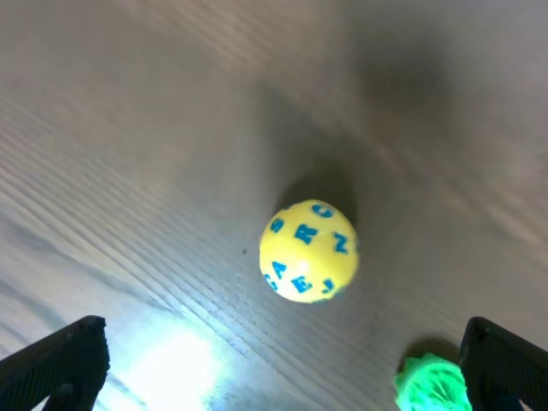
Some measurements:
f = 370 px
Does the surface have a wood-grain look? Yes, the surface has visible wood-like grain lines.
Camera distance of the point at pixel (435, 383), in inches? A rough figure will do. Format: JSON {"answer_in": 10}
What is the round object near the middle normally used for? A ball like that is normally used for play, such as throwing, bouncing or rolling.
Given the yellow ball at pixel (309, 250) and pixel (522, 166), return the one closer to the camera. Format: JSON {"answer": "yellow ball at pixel (309, 250)"}
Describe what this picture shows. A yellow ball with blue letters sits on a greyish-brown wood-grain surface, with a bright green object at the lower right and black gripper fingers at the bottom corners.
